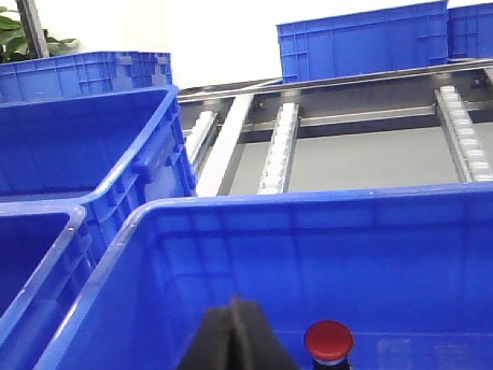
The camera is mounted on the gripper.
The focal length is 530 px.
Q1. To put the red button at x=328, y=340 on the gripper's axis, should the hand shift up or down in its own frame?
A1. It's down.

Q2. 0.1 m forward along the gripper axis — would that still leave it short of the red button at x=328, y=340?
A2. Yes

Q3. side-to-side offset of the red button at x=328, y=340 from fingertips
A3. Around 0.081 m right.

